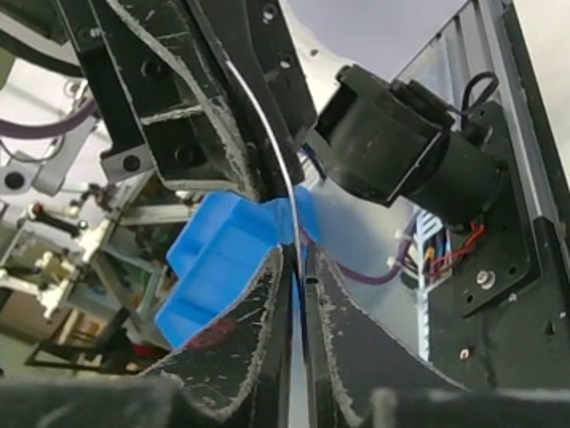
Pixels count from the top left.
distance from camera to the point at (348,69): 435 millimetres.
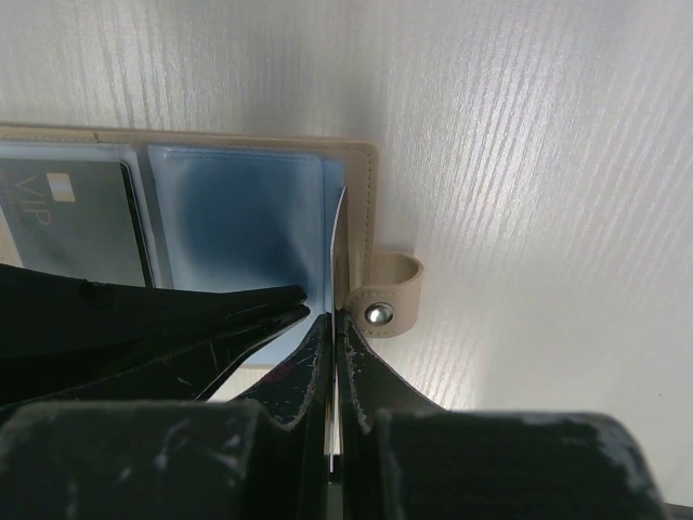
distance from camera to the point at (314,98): 142 millimetres.
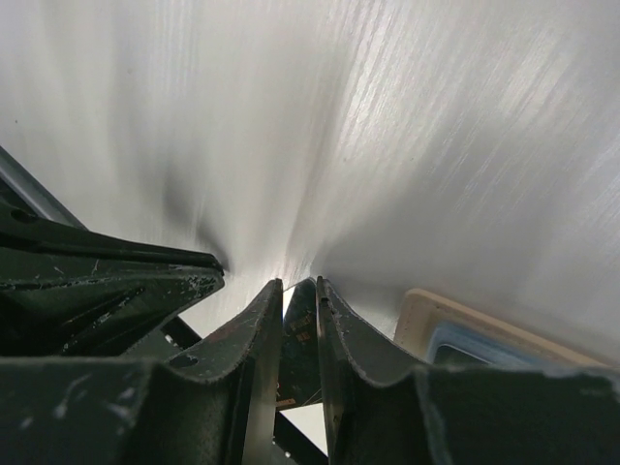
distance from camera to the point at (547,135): 91 millimetres.
